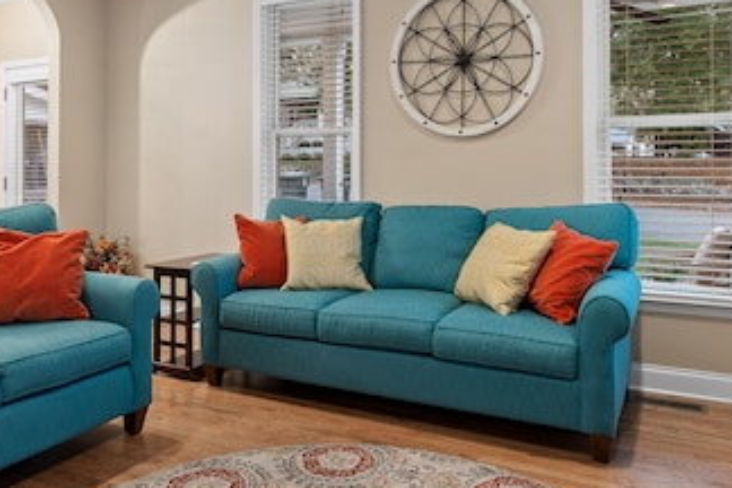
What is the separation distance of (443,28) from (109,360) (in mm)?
2603

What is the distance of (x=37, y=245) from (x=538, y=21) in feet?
9.26

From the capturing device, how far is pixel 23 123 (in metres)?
5.99

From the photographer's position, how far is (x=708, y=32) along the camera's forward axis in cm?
352

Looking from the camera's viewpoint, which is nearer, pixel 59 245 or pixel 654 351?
pixel 59 245

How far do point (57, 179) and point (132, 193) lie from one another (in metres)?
0.55

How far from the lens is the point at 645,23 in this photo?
364 centimetres

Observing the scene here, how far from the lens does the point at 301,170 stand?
184 inches

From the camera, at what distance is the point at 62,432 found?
2.72 metres

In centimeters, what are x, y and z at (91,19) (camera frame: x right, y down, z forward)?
(-211, -172, 509)

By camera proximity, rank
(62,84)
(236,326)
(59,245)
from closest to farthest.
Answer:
1. (59,245)
2. (236,326)
3. (62,84)

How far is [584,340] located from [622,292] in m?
0.26

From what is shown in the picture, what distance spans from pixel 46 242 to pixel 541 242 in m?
2.22

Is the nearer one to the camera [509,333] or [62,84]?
[509,333]

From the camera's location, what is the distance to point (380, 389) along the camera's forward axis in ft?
11.0

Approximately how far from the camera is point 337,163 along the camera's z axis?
4.54 m

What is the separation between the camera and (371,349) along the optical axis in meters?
3.33

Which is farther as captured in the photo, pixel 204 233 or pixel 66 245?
pixel 204 233

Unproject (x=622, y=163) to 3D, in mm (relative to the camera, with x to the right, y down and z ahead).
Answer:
(1368, -441, 3779)

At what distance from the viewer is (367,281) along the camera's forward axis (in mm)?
3868

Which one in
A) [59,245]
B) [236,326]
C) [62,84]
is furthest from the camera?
[62,84]

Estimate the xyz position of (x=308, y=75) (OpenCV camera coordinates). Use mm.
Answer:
(-390, -1136, 4570)

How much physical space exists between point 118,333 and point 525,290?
1798mm
